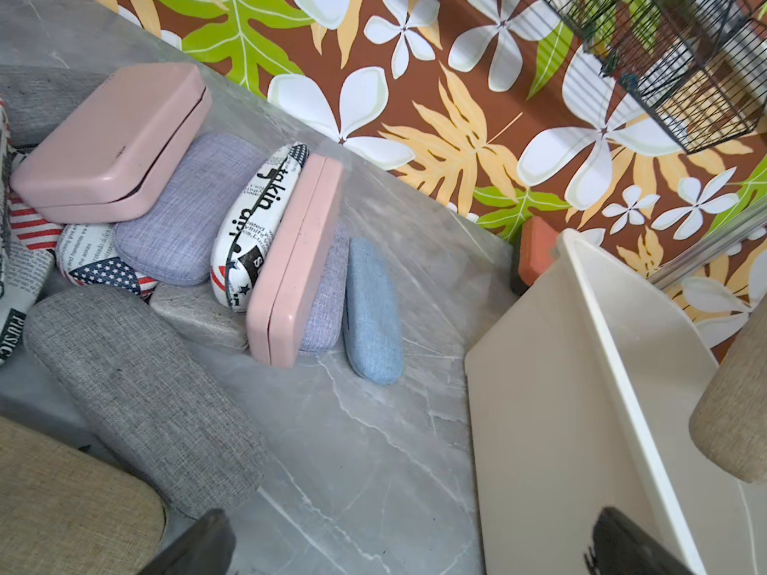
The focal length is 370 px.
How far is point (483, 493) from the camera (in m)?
0.332
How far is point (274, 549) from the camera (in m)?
0.236
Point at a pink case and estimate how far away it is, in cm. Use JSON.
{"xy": [93, 174], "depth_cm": 21.3}
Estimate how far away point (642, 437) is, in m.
0.212
